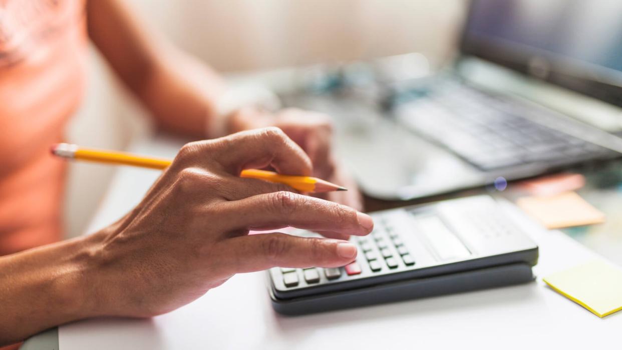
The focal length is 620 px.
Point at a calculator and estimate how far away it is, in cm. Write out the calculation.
Location: (416, 259)
Edges: (269, 292), (523, 232)
Size in the image = √((523 − 269)² + (292 − 232)²) = 261 px
True size ≈ 14.0 cm
Distance = focal length × true size ÷ size in the image = 620 × 14.0 ÷ 261 = 33.3 cm
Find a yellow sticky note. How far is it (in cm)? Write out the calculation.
Location: (561, 210)
Edges: (516, 203), (604, 216)
Size in the image = √((604 − 516)² + (216 − 203)²) = 89 px
True size ≈ 5.8 cm
Distance = focal length × true size ÷ size in the image = 620 × 5.8 ÷ 89 = 40.4 cm
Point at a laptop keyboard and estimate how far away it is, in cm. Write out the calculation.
Location: (490, 129)
Edges: (400, 105), (611, 151)
Size in the image = √((611 − 400)² + (151 − 105)²) = 216 px
True size ≈ 17.0 cm
Distance = focal length × true size ÷ size in the image = 620 × 17.0 ÷ 216 = 48.8 cm
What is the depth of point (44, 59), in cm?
49.8
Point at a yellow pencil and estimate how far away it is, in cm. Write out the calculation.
Location: (163, 163)
Edges: (51, 148), (344, 188)
Size in the image = √((344 − 51)² + (188 − 148)²) = 296 px
True size ≈ 17.8 cm
Distance = focal length × true size ÷ size in the image = 620 × 17.8 ÷ 296 = 37.3 cm
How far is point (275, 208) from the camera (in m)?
0.31
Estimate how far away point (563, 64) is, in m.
0.49
